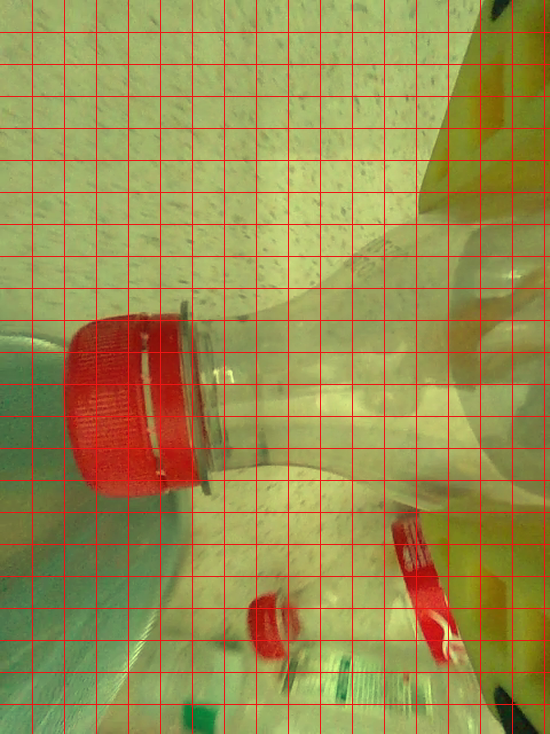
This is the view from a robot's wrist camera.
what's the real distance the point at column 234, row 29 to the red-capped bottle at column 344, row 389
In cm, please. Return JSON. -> {"result_cm": 23.8}
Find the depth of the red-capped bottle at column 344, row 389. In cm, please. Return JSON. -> {"result_cm": 6.5}
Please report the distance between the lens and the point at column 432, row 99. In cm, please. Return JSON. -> {"result_cm": 21.2}
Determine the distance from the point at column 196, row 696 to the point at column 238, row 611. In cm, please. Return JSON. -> {"result_cm": 4.8}
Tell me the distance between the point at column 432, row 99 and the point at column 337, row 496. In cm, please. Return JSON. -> {"result_cm": 20.5}
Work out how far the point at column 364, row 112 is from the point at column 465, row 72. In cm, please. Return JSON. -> {"result_cm": 16.7}
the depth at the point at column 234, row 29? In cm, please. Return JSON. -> {"result_cm": 22.5}
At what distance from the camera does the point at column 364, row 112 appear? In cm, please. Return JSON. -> {"result_cm": 21.8}
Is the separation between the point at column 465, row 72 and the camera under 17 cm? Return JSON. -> {"result": true}
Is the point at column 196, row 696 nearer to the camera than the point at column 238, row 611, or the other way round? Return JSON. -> {"result": "point at column 196, row 696"}
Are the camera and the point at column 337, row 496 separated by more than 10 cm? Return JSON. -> {"result": true}
